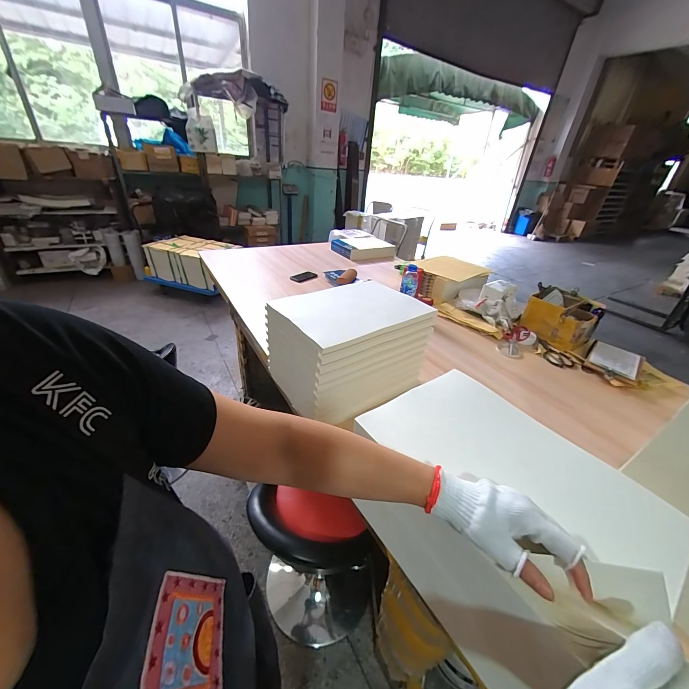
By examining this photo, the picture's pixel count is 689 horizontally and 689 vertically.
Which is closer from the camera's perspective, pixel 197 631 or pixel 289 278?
pixel 197 631

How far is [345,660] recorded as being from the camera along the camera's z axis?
974 mm

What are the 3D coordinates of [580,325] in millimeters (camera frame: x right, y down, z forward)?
(829, -68, 1062)

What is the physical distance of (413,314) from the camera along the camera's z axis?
0.760 m

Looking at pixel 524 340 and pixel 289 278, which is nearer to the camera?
pixel 524 340

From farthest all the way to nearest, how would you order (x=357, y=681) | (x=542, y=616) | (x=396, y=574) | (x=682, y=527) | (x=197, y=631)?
(x=357, y=681), (x=396, y=574), (x=682, y=527), (x=542, y=616), (x=197, y=631)

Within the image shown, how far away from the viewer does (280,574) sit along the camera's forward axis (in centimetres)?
132.0

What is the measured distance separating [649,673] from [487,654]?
8.65 inches

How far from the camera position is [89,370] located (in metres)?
0.215

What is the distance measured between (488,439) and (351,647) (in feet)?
3.322

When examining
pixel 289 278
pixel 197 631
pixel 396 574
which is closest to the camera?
pixel 197 631

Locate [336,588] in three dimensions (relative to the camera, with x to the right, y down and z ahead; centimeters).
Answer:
(-2.7, 85.2, 105.3)

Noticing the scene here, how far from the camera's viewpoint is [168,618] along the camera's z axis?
22.1cm

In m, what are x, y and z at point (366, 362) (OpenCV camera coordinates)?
(0.054, 0.044, 0.725)

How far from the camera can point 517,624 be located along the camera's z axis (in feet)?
1.048

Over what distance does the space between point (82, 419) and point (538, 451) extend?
1.814 ft

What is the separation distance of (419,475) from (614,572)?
186mm

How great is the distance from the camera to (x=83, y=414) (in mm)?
206

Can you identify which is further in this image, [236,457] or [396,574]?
[396,574]

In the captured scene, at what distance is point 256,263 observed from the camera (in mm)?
1703

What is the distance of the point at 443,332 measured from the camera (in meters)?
1.192

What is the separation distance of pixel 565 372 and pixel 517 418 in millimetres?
689

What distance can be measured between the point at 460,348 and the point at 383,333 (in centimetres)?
53.6
